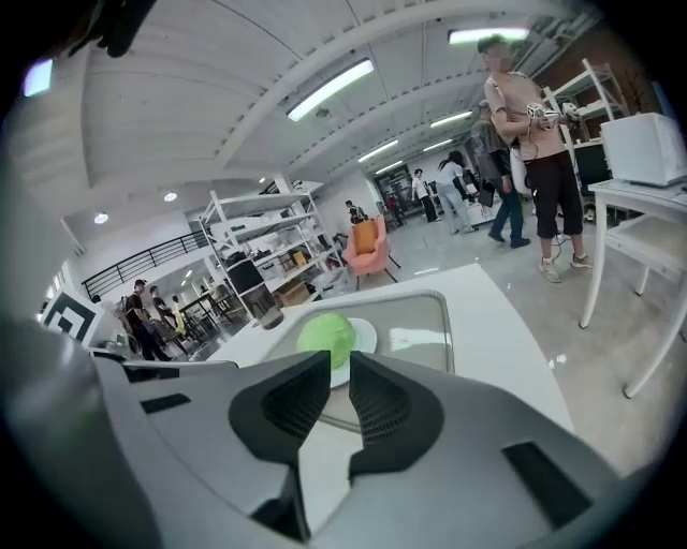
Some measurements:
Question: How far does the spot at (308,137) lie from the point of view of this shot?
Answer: 2747 mm

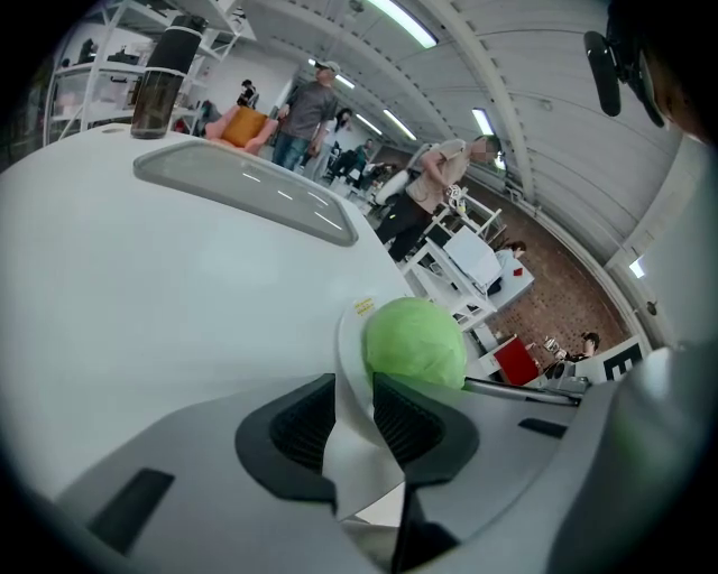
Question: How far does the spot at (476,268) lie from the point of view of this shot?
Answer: 1051 mm

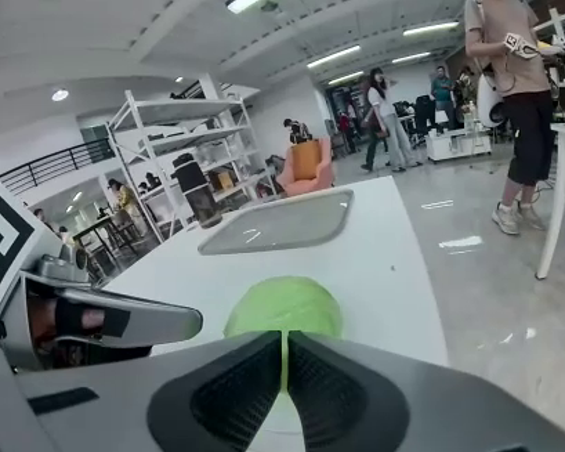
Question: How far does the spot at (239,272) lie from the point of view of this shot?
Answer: 339 mm

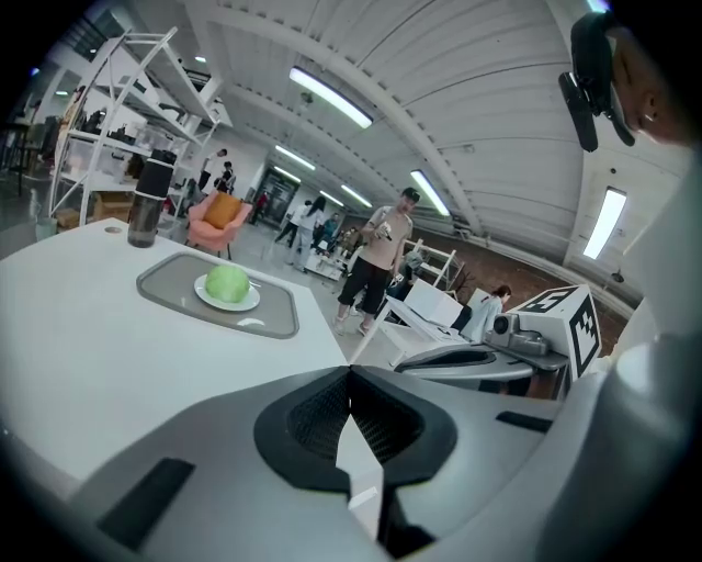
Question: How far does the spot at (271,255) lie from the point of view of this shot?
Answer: 3440 mm

